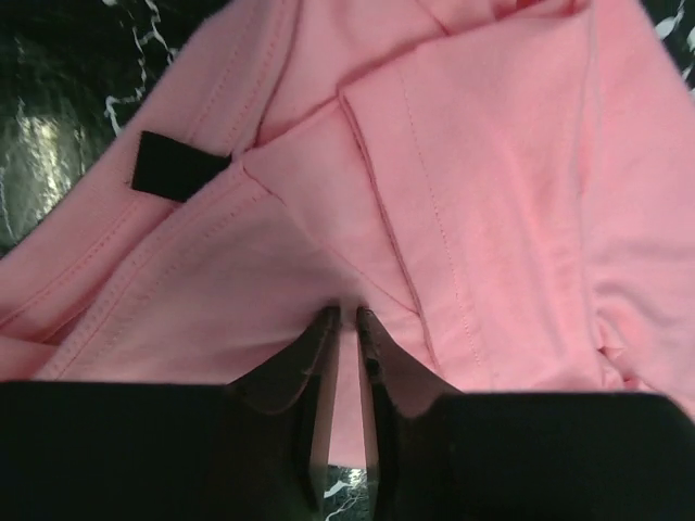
The approach depth from the fingertips to the pink cloth at [469, 168] is about 0.03 metres.
Relative to the end effector, the pink cloth at [469, 168] falls on the right.
